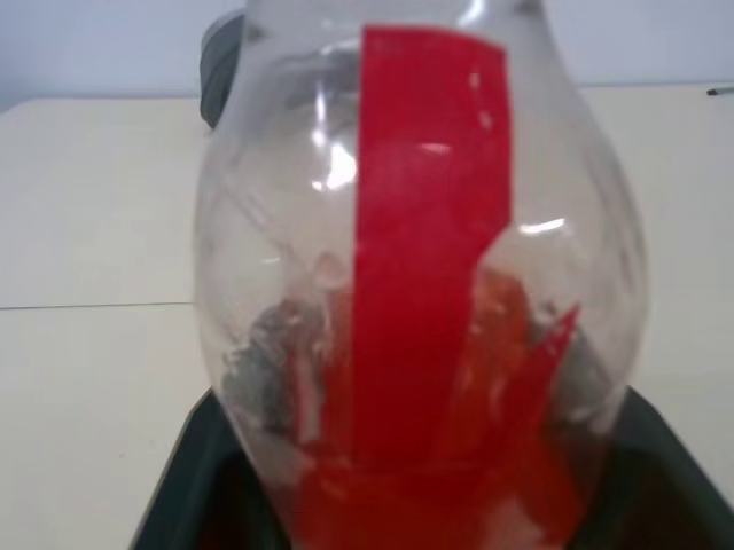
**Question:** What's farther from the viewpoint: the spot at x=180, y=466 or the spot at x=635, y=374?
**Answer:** the spot at x=635, y=374

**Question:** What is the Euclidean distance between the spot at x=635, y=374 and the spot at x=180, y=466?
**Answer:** 188 millimetres

